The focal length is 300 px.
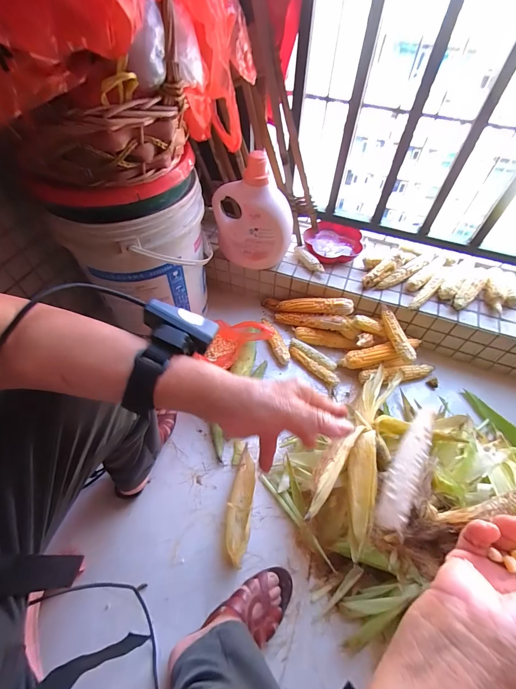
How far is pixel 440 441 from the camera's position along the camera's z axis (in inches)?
25.17

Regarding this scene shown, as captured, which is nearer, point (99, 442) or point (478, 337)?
point (99, 442)

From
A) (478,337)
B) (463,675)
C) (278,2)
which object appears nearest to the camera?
(463,675)

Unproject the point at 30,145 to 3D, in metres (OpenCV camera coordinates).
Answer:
(-0.318, -0.278, 0.421)

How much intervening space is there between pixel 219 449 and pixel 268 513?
6.65 inches

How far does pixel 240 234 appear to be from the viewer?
80.2cm

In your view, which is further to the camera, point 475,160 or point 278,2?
point 475,160

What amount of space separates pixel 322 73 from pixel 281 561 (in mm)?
1034

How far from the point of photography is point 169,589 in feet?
1.843

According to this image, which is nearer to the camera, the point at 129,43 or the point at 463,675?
the point at 463,675

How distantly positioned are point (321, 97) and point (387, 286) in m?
0.485

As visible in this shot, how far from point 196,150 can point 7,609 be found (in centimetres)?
86.4

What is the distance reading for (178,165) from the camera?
0.540m

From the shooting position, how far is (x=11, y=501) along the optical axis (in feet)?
1.000

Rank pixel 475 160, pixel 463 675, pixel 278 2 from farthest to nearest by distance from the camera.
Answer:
pixel 475 160, pixel 278 2, pixel 463 675

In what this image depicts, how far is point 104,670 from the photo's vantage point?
1.588 feet

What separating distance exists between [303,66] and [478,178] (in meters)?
0.481

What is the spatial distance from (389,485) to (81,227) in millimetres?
674

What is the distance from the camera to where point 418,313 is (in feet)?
2.630

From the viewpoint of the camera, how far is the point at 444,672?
15.6 centimetres

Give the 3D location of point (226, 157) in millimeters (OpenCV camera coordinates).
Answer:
(-80, -472, 761)

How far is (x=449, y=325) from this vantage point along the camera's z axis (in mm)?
796

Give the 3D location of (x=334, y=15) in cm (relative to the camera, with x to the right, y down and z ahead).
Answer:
(15.4, -66.5, 61.0)
